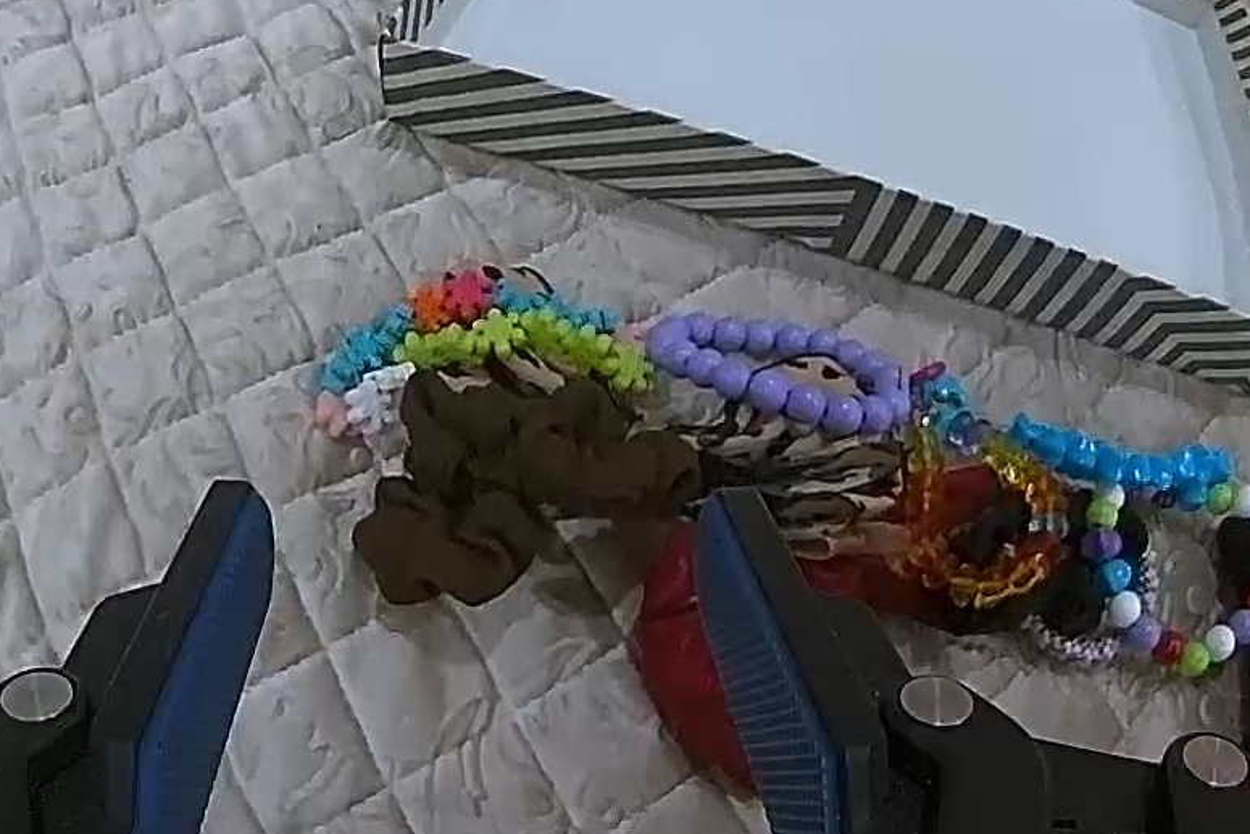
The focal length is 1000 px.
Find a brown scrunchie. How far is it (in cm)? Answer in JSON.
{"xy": [495, 460], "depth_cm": 21.1}
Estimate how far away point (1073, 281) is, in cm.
25.7
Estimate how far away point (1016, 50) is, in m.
0.35
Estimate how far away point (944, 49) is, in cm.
35.1
